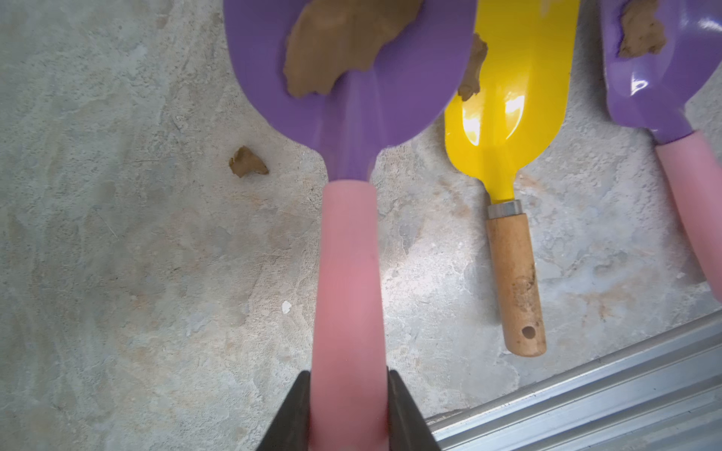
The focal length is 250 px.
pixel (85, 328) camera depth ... 7.4 in.
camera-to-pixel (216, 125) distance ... 6.3 in.
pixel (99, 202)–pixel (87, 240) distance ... 1.1 in.
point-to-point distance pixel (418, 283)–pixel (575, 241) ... 4.2 in.
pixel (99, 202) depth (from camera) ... 6.7 in.
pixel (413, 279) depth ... 6.9 in.
